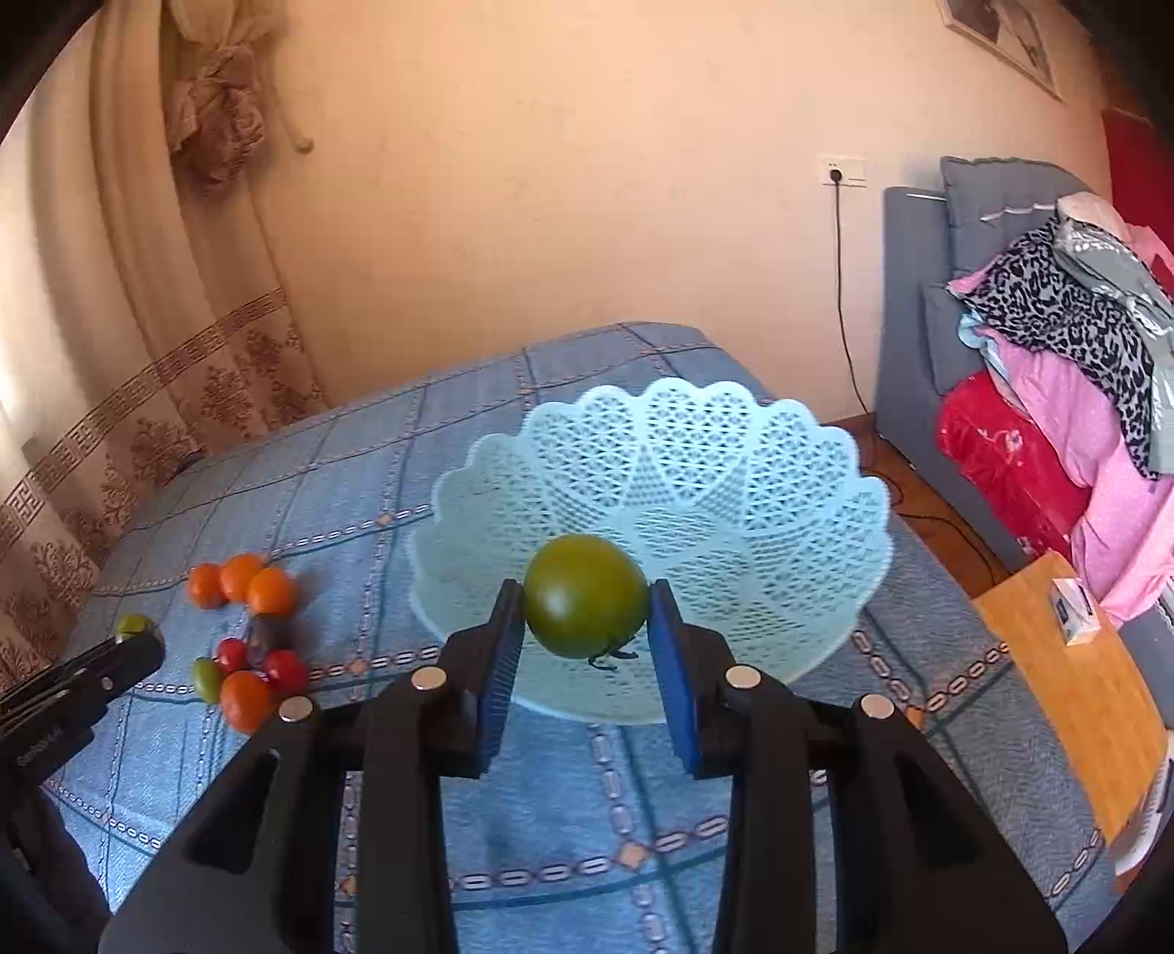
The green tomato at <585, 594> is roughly 3.1 cm across.
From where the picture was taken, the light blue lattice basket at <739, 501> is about 24.1 cm away.
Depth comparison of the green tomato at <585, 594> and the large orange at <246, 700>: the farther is the large orange.
